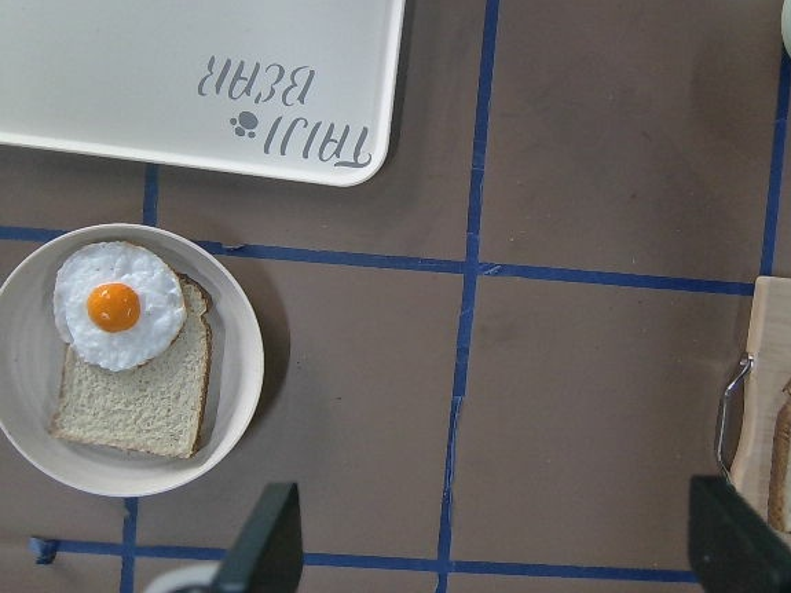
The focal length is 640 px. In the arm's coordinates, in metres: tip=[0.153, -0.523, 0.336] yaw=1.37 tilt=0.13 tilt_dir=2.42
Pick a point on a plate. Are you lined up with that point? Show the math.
Plate: pixel (32, 348)
Going straight down, the gripper lands at: (432, 340)
Gap right in the picture ~ -0.294 m
Gap up in the picture ~ 0.004 m
Picture right, in the arm's axes = (cos(yaw), sin(yaw)) = (cos(1.37), sin(1.37)) = (0.199, 0.980)
Picture up, in the arm's axes = (-sin(yaw), cos(yaw)) = (-0.980, 0.199)
Move = gap right * picture right + gap up * picture up = -0.294 * (0.199, 0.980) + 0.004 * (-0.980, 0.199) = (-0.062, -0.287) m
Target = tip + move = (0.153, -0.523) + (-0.062, -0.287) = (0.091, -0.810) m
Length of the move = sqrt((-0.062)**2 + (-0.287)**2) = 0.294 m
Lined up (within 0.02 m)? 0.294 >= 0.02, so no
